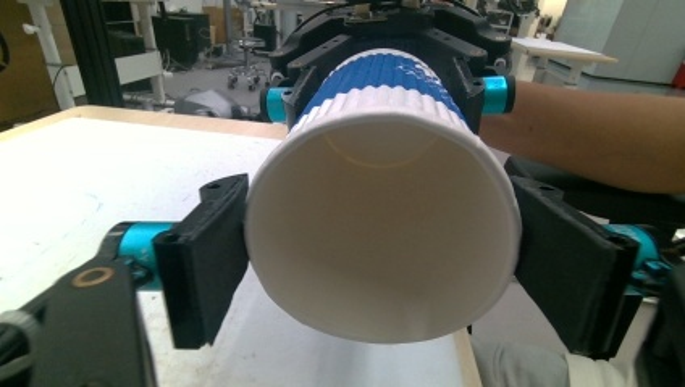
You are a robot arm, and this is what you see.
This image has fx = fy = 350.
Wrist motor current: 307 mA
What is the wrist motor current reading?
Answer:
The wrist motor current is 307 mA.
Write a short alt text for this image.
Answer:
Black robotic grippers hold a paper cup with its open end toward the camera.
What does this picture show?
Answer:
A blue and white cup is held sideways between black gripper fingers, with its open end facing the camera, above a white table in a workspace.
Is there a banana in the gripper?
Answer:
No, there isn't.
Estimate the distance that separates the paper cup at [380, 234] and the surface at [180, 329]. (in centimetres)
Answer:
5.2 cm
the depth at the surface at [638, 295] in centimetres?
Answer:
6.9 cm
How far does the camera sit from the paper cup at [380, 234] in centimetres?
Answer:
9.3 cm
